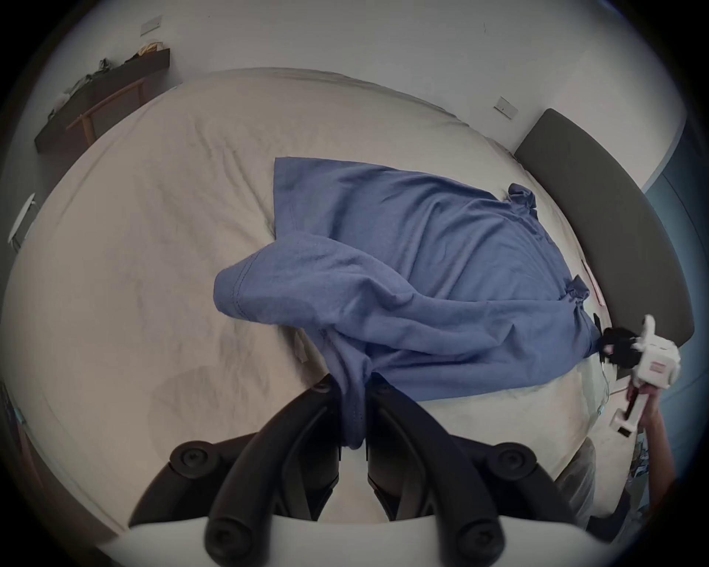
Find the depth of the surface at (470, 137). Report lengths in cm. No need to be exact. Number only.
67
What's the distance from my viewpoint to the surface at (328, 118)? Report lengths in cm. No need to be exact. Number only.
34
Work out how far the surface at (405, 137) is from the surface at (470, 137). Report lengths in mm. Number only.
564
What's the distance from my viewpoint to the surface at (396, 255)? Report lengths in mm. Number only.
196
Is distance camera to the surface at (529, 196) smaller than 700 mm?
yes
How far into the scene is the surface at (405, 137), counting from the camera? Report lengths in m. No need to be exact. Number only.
0.39
